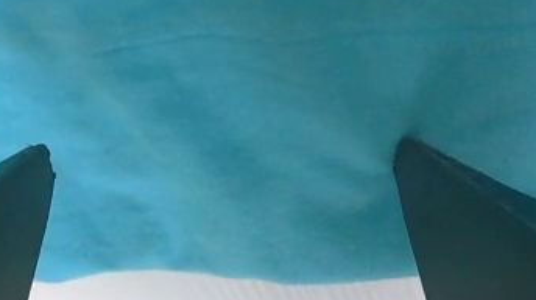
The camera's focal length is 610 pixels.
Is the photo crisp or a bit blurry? a bit blurry
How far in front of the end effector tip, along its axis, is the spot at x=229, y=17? approx. 0.027 m
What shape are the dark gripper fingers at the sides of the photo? tapered, narrowing toward the tips
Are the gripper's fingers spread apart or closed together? spread apart
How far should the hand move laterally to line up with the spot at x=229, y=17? right 0.001 m
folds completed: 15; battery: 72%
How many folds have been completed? 15 folds
